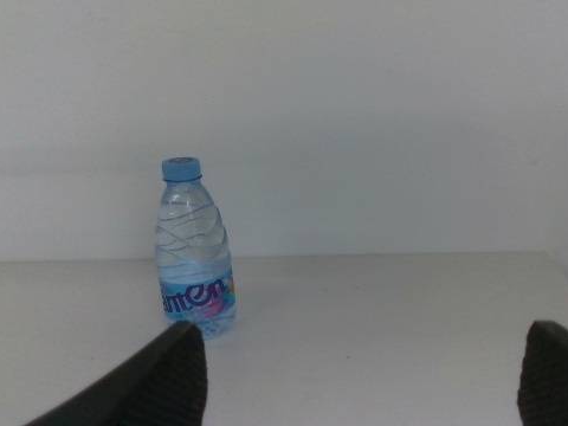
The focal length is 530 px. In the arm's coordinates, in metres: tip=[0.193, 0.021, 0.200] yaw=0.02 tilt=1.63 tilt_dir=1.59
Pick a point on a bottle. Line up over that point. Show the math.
Bottle: pixel (193, 259)
Going straight down, the gripper lands: below the image
Error right in the image ≈ -0.136 m
Error up in the image ≈ 0.330 m
Image right, in the arm's axes = (cos(yaw), sin(yaw)) = (cos(0.02), sin(0.02)) = (1.000, 0.020)
Image up, in the arm's axes = (-sin(yaw), cos(yaw)) = (-0.020, 1.000)
Move = error right × image right + error up × image up = -0.136 × (1.000, 0.020) + 0.330 × (-0.020, 1.000) = (-0.143, 0.327) m
Goal = tip + move = (0.193, 0.021) + (-0.143, 0.327) = (0.050, 0.348) m
Length of the move = √((-0.143)² + 0.327²) = 0.357 m
Lined up before the move (within 0.02 m)? 0.357 ≥ 0.02, so no
